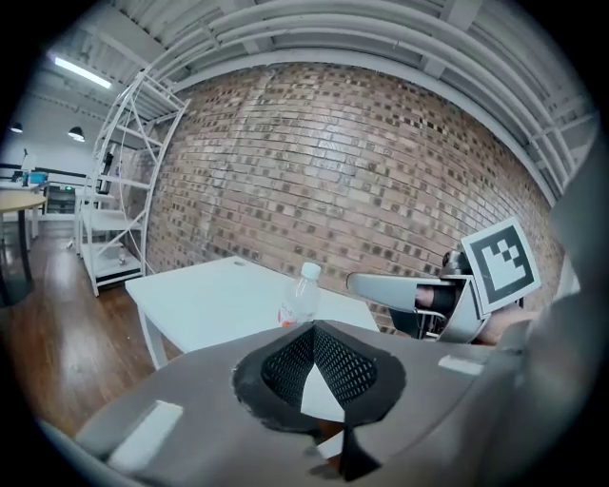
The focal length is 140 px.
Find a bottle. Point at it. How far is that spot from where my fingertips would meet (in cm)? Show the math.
Where the fingertips would meet: pixel (317, 310), depth ≈ 11.0 cm
Bottle: pixel (301, 298), depth ≈ 22.5 cm
Forward = object depth - fingertip depth = 22.5 - 11.0 = 11.5 cm
Right of the fingertips ≈ -1.9 cm
Down from the fingertips ≈ 3.4 cm
Distance = sqrt(forward^2 + right^2 + down^2) = sqrt(11.5^2 + (-1.9)^2 + 3.4^2) = 12.1 cm
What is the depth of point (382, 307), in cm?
70.7
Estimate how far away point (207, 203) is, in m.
0.845
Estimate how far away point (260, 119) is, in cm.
75.0
